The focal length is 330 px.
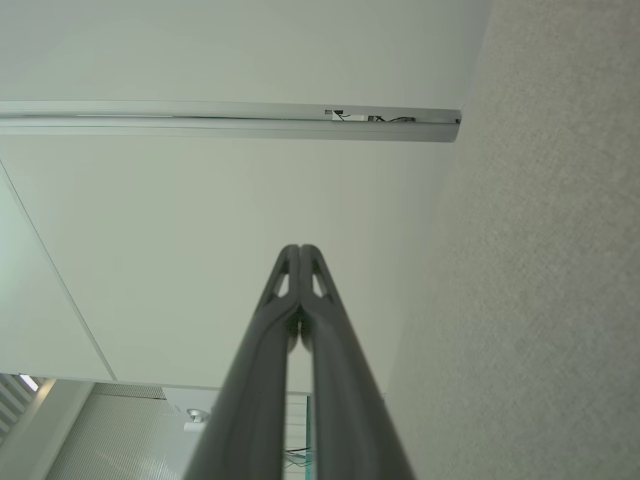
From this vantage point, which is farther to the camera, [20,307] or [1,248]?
[20,307]

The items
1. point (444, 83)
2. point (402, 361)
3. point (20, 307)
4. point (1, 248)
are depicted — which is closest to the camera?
point (402, 361)

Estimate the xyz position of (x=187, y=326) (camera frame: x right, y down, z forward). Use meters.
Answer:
(-0.430, 0.279, 1.038)

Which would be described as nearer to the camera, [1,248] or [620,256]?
[620,256]

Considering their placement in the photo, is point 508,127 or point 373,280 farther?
point 373,280

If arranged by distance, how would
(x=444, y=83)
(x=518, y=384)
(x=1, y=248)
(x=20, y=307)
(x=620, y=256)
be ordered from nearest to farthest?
(x=620, y=256) → (x=518, y=384) → (x=444, y=83) → (x=1, y=248) → (x=20, y=307)

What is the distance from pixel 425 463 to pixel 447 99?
611mm

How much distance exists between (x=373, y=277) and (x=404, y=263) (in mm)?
90

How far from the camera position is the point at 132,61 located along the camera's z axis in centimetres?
60.9

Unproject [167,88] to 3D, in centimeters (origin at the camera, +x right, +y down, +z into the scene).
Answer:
(-30.7, -30.7, 63.7)

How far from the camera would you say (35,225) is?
851mm

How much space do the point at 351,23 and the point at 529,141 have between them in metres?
0.46

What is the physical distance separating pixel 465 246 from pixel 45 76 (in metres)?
0.85

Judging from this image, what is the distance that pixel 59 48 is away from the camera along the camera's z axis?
59.8 cm

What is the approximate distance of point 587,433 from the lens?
17.8 cm

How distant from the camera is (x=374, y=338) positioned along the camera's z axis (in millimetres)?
1031

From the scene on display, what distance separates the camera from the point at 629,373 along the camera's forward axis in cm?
15.6

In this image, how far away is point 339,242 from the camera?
83.1cm

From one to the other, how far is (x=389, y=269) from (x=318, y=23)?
0.58 meters

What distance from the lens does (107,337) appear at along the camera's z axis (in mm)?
1090

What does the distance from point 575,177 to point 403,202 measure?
0.57m

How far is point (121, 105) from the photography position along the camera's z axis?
2.169 feet

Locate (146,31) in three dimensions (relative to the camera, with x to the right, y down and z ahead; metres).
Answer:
(-0.324, -0.389, 0.579)
